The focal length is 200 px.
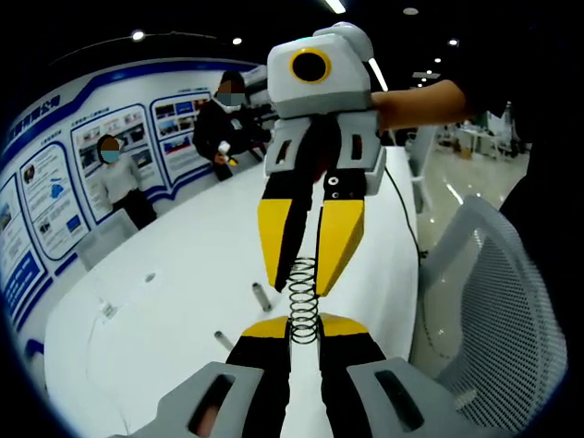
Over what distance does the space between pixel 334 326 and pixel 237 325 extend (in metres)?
0.247

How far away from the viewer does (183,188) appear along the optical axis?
215.2cm

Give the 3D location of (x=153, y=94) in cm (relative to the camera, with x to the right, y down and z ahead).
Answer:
(-163.5, -147.5, 152.0)

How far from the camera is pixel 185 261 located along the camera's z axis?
0.471m

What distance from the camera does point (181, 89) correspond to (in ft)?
5.966

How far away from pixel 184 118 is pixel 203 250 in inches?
90.46

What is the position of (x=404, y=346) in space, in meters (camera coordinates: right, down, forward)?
(0.143, 0.162, 0.181)

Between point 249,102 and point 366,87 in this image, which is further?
point 249,102

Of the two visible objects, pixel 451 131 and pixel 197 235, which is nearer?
pixel 197 235

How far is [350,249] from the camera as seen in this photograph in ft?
0.304

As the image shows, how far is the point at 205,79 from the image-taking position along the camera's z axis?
81.60 inches

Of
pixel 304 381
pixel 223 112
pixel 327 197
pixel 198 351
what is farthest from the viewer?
pixel 223 112

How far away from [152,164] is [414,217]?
2393 millimetres

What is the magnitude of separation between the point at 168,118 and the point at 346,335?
103.01 inches

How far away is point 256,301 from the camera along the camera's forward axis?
31.1 centimetres

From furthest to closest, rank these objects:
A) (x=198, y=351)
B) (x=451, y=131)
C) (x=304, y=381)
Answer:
1. (x=451, y=131)
2. (x=198, y=351)
3. (x=304, y=381)

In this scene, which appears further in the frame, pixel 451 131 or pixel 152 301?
pixel 451 131

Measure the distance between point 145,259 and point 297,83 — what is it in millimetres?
700

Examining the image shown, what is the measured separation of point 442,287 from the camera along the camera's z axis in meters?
0.240

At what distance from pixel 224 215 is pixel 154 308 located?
17.33 inches

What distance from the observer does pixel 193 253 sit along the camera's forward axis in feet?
1.644

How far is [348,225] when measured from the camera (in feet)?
0.290

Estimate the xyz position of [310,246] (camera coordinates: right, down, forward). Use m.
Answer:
(0.039, 0.060, 0.425)
